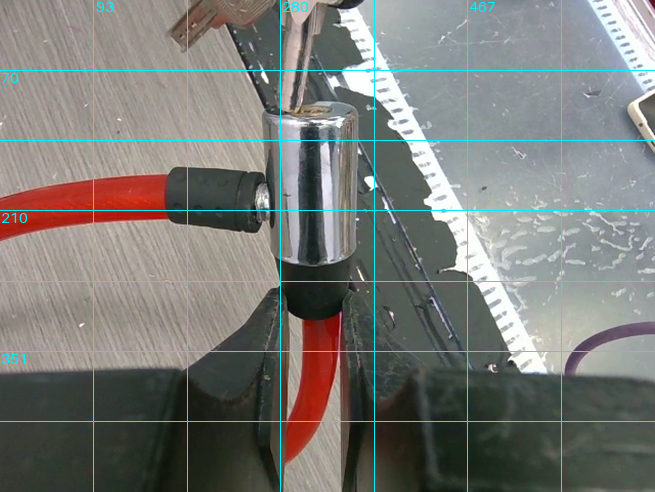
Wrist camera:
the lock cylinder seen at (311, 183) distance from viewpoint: 11 centimeters
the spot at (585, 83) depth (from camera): 50 centimeters
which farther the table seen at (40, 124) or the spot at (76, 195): the table seen at (40, 124)
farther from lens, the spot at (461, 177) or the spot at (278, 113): the spot at (461, 177)
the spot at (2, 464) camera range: 3 centimeters
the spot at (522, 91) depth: 46 centimeters
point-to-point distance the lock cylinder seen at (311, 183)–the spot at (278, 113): 2 centimeters
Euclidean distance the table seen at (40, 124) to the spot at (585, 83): 54 centimeters
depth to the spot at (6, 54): 30 centimeters
